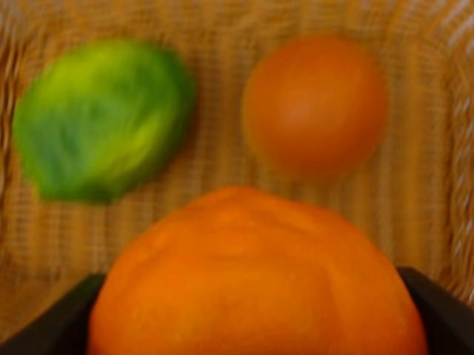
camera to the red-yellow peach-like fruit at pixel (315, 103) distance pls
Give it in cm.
About 17.7 cm from the camera.
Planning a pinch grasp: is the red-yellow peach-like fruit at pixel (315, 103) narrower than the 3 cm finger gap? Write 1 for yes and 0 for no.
0
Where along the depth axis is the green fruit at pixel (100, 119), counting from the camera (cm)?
About 17.5 cm from the camera.
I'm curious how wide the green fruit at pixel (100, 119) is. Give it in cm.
That'd be about 8.2 cm.
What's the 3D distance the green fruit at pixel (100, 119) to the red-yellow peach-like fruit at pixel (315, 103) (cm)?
Roughly 8.4 cm in a straight line.
